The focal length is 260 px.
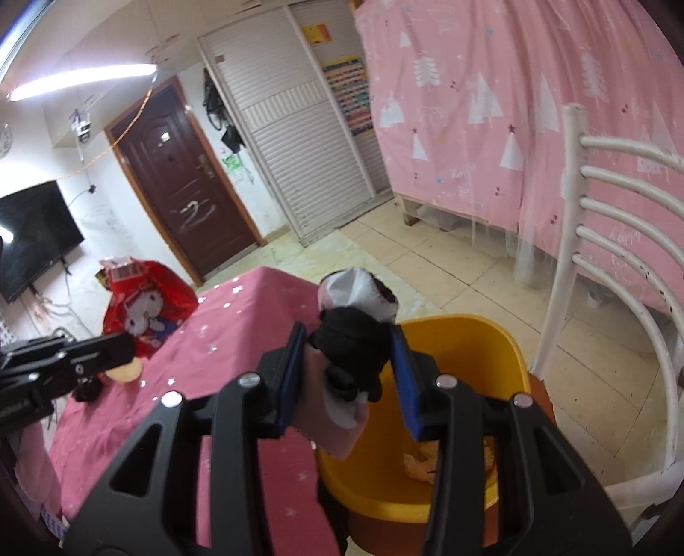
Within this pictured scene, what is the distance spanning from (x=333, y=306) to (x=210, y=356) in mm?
176

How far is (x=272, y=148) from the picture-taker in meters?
1.76

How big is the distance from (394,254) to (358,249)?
30.6cm

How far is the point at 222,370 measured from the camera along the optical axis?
0.20m

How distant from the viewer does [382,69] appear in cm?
116.4

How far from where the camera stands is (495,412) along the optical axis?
0.211 ft

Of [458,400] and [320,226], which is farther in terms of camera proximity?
[320,226]

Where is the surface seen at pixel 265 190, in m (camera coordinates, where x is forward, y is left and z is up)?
(2.438, 0.807, 0.787)

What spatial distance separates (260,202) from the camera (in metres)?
2.47

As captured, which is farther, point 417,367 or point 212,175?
point 212,175

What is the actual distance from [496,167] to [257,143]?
1594 mm

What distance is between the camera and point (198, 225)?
2327 mm

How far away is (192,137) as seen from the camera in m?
1.96

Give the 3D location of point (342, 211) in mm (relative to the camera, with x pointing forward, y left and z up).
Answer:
(2198, 36, 493)

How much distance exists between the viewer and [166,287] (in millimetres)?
123

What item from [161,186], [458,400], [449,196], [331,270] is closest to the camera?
[458,400]

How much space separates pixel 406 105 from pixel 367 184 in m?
1.02

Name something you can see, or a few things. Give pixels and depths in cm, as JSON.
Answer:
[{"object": "black-and-pink wad", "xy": [354, 337], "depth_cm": 10.7}]
